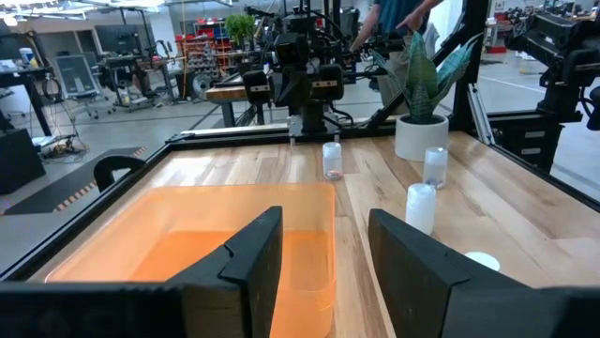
- distance from camera to the basket located at (x=322, y=253): 14.4 inches
- straight-line distance the basket located at (x=322, y=253) to pixel (x=67, y=73): 197.9 inches
- depth to pixel (x=67, y=73): 158.0 inches
- distance pixel (x=110, y=254) to pixel (x=343, y=310): 10.2 inches
- proximity winner pixel (x=537, y=16) vs pixel (x=522, y=175): Pixel (x=522, y=175)
- distance camera to pixel (x=343, y=310): 11.4 inches
